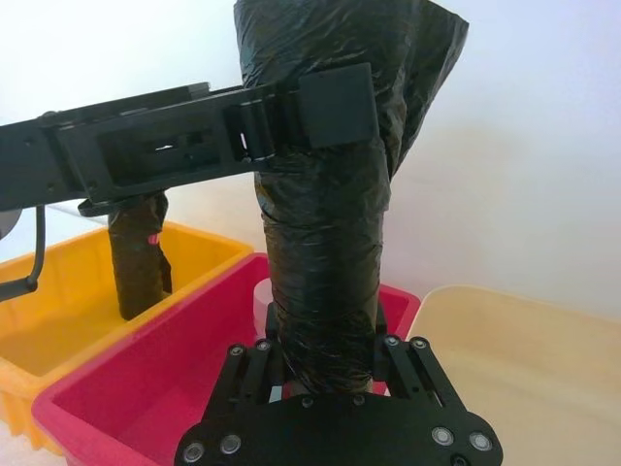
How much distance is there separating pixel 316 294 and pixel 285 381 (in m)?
0.04

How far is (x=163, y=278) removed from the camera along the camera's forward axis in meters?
0.41

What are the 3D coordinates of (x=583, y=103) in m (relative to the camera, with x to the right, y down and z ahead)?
(0.227, -0.108, 0.315)

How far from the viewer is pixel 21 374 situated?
22.9cm

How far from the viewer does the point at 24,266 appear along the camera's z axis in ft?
1.17

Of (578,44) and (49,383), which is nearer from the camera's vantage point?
(49,383)

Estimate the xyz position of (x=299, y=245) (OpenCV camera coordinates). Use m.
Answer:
(-0.004, 0.004, 0.127)

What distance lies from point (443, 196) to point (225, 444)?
0.34 meters

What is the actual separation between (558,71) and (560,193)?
0.346 feet

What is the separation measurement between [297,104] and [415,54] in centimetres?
4.2

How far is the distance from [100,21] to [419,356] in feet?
1.88

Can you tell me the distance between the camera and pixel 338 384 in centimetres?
14.8

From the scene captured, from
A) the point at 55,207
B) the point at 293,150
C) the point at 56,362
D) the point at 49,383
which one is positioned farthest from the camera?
the point at 55,207

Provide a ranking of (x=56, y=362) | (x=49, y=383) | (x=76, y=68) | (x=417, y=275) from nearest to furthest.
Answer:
1. (x=49, y=383)
2. (x=56, y=362)
3. (x=417, y=275)
4. (x=76, y=68)

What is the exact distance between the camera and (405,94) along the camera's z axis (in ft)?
0.39

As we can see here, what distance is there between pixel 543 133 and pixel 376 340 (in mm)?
287

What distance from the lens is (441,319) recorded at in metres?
0.36

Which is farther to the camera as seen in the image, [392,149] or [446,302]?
[446,302]

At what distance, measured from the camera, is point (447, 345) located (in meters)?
0.37

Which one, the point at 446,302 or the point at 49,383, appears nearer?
the point at 49,383

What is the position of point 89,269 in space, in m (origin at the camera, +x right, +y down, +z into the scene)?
(-0.246, 0.041, 0.418)

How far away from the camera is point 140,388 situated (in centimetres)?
27.8

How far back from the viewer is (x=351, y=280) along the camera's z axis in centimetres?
13.3
